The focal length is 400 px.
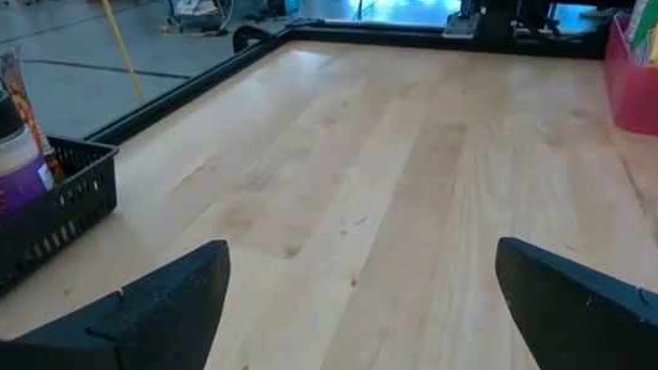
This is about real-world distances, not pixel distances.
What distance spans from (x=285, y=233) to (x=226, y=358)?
0.104m

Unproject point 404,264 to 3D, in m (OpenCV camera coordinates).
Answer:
(0.051, 0.054, 0.270)

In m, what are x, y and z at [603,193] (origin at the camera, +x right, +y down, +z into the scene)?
(0.224, 0.007, 0.326)

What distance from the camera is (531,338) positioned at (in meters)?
0.092

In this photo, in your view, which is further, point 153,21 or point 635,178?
point 153,21

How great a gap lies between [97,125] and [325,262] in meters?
2.616

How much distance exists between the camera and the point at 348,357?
21.5 centimetres

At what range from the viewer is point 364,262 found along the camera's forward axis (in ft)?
0.892

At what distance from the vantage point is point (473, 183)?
345 millimetres

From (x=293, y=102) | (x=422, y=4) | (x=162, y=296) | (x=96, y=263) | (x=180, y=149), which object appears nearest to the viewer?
(x=162, y=296)

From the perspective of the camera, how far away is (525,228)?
294 mm

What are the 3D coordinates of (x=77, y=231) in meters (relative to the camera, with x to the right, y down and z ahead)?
(-0.188, 0.034, 0.292)

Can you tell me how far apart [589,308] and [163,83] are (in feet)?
10.897

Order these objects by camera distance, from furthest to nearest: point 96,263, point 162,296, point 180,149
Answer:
point 180,149, point 96,263, point 162,296

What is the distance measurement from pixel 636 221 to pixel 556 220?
5.7cm

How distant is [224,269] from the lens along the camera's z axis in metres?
0.102

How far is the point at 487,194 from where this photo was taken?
13.06 inches

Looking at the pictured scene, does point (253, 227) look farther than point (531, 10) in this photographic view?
No

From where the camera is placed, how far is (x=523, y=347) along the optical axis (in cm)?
21.5

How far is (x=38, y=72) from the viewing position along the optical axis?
3.359 meters

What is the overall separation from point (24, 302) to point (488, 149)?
1.298 ft

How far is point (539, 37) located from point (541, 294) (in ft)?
2.201

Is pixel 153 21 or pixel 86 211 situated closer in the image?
pixel 86 211
